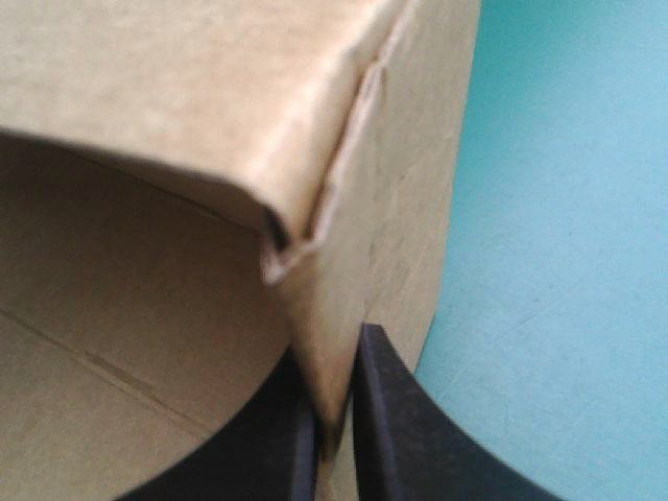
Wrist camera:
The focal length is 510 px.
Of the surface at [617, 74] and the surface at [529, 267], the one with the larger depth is the surface at [617, 74].
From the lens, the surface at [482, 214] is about 272 mm away.
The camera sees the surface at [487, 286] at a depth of 255 mm.
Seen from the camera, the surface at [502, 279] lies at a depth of 255 mm.
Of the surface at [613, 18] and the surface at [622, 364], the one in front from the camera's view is the surface at [622, 364].
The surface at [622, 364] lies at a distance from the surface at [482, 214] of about 94 mm.
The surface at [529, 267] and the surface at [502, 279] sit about 15 mm from each other.
